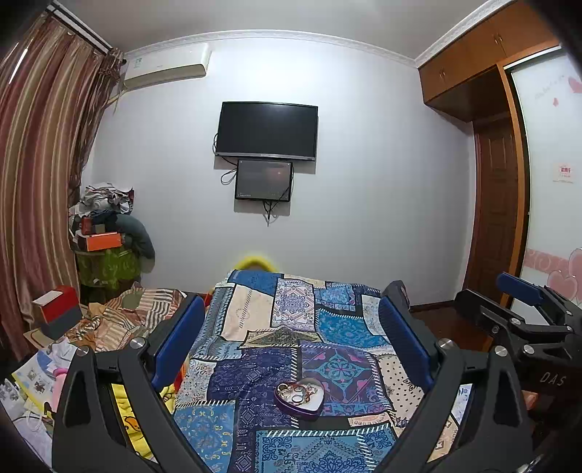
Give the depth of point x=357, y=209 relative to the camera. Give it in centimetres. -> Approx. 170.1 centimetres
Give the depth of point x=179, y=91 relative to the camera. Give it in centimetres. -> Approx. 144.9 centimetres
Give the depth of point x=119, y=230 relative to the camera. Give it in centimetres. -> Approx. 125.5 centimetres
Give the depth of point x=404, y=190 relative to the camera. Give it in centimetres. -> Approx. 171.2 centimetres
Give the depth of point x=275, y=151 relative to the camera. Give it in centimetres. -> Approx. 152.3 centimetres
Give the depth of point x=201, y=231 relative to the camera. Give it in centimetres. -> Approx. 163.0 centimetres
